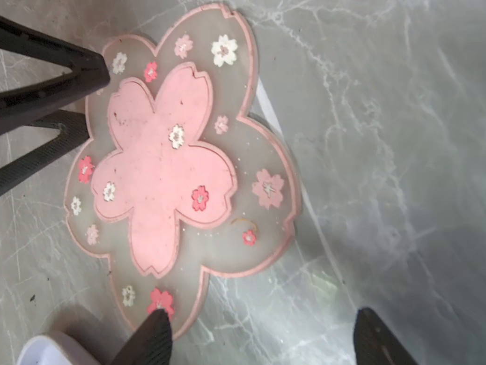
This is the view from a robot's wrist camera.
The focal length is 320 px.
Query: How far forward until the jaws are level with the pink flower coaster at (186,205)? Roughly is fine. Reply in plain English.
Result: The pink flower coaster at (186,205) lies ahead of the gripper tips, along the gripper axis, by 6 cm.
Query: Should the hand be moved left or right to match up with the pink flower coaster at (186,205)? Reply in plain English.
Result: To reach the pink flower coaster at (186,205), the hand has to go left.
